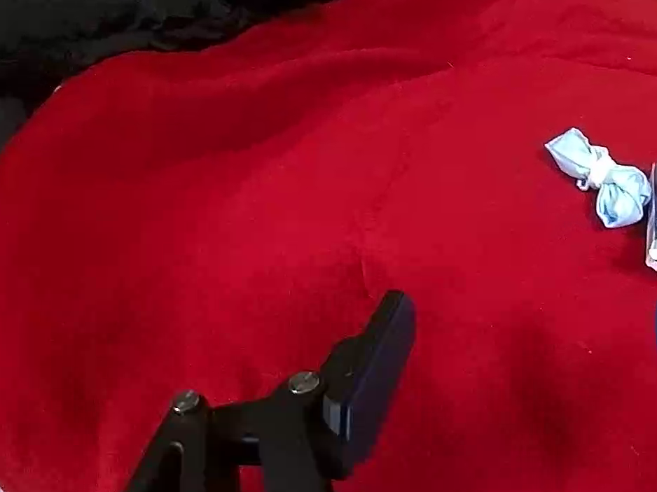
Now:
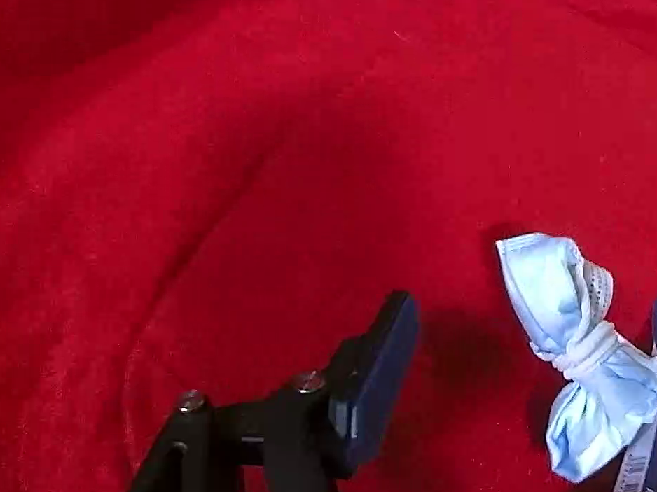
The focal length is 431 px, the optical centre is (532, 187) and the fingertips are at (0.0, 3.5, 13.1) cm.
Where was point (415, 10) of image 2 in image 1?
[449, 84]
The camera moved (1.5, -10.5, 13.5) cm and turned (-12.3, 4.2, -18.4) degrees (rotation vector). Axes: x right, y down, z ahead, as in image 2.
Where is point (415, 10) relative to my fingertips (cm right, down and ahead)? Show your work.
Same point in image 1: (449, 84)
Lens distortion: too large to triangulate
Depth ≈ 23.4 cm
Right of the camera ≈ -7.0 cm
Down from the camera ≈ -10.5 cm
Offset = (right, down, depth) − fingertips = (-7.0, -10.5, 23.4) − (0.0, 3.5, 13.1) = (-7.0, -14.0, 10.3) cm
Is that point where the fingertips would close? no
